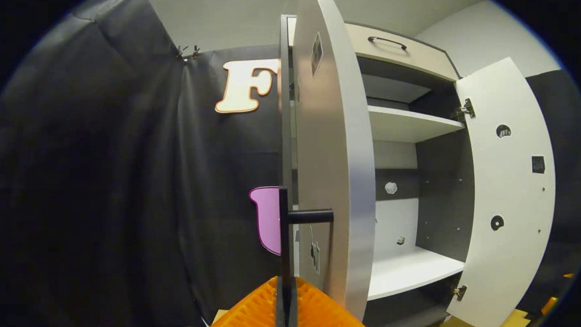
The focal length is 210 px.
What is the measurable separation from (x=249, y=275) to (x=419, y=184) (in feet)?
2.597

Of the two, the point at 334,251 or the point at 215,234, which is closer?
the point at 334,251

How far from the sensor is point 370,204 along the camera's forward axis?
0.320 feet

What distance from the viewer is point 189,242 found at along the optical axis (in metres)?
0.701

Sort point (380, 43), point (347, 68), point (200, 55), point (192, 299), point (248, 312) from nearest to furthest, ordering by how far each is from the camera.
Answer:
point (248, 312), point (347, 68), point (380, 43), point (192, 299), point (200, 55)

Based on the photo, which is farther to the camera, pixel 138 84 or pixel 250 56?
pixel 250 56

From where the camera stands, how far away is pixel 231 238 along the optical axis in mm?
732

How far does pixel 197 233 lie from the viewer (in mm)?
712

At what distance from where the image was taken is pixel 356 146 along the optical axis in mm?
102

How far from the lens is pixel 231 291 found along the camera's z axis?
2.297ft

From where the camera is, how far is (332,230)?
0.124 meters

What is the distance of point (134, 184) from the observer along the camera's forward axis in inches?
18.43

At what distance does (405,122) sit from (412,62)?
18.8 centimetres

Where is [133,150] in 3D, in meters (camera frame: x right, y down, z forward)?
(-0.446, -0.060, 0.471)

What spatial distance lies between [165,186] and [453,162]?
0.958 metres

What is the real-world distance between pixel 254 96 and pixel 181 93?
13.26 inches

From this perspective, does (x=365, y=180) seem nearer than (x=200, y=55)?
Yes

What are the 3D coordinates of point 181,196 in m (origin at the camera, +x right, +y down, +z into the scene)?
(-0.426, 0.135, 0.722)

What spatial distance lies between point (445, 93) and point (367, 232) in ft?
2.167

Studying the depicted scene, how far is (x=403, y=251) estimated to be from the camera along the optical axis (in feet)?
1.999

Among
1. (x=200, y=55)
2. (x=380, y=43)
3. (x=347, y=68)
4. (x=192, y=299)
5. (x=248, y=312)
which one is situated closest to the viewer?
(x=248, y=312)

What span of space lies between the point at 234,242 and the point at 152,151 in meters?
0.491

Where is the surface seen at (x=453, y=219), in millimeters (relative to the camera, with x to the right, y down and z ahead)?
(503, 172, 471)
